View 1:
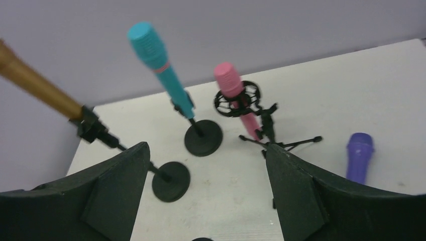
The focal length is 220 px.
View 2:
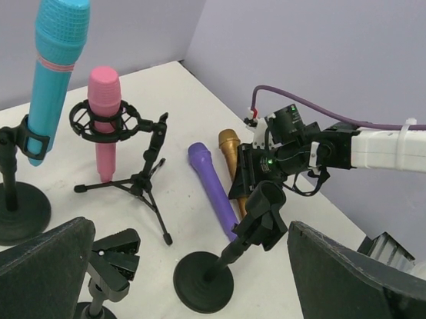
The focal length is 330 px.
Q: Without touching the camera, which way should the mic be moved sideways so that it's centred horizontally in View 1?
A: right
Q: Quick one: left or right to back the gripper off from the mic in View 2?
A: right
